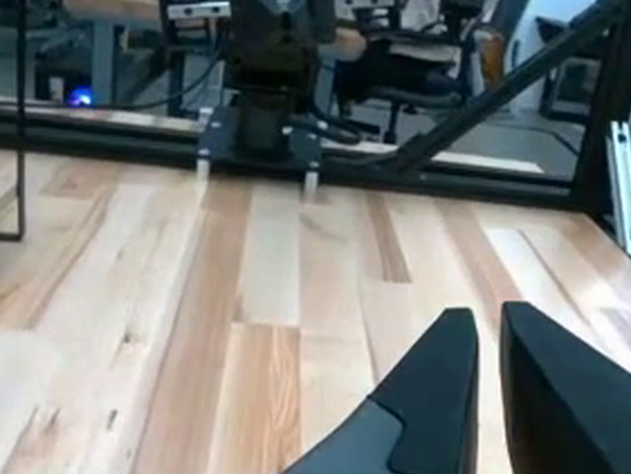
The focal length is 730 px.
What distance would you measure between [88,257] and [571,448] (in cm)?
51.7

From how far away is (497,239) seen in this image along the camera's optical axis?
68.1 centimetres

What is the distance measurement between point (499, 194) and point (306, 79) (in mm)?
246

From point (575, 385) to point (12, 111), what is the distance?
2.710 feet

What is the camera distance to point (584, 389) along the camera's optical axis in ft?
0.241

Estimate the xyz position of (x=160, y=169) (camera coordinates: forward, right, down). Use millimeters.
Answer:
(751, -151, -68)

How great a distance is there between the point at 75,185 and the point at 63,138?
103 mm

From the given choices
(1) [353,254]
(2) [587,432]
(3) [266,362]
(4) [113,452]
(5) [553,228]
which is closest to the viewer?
(2) [587,432]

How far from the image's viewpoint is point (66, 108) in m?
0.885

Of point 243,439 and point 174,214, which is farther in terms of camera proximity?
point 174,214

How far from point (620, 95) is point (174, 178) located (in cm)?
48.4

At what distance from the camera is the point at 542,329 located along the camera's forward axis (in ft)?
0.300

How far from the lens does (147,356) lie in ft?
1.458

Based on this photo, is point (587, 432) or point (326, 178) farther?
point (326, 178)

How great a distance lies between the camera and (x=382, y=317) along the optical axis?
1.686 feet

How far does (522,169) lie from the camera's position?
2.881 feet

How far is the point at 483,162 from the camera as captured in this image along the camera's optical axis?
879mm

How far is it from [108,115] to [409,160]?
1.176 feet

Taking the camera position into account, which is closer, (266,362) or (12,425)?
(12,425)

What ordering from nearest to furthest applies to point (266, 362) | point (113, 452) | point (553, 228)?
point (113, 452) < point (266, 362) < point (553, 228)

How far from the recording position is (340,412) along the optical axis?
410 millimetres

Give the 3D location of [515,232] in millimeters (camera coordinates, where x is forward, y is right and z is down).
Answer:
(708, 200, -5)

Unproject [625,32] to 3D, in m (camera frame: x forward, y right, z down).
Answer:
(0.738, 0.334, -0.221)
